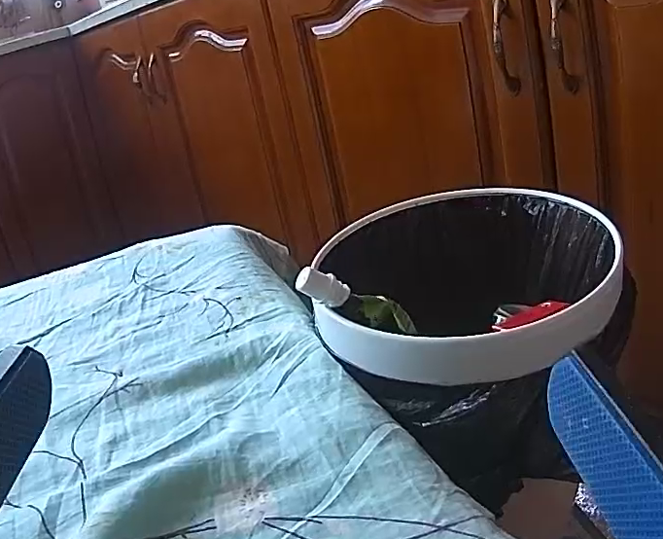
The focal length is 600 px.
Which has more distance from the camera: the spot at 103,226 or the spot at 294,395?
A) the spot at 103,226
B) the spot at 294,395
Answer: A) the spot at 103,226
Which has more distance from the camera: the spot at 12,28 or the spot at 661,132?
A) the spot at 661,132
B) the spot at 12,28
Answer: B) the spot at 12,28
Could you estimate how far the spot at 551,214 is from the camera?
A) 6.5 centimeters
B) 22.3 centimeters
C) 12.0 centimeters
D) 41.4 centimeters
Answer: D) 41.4 centimeters
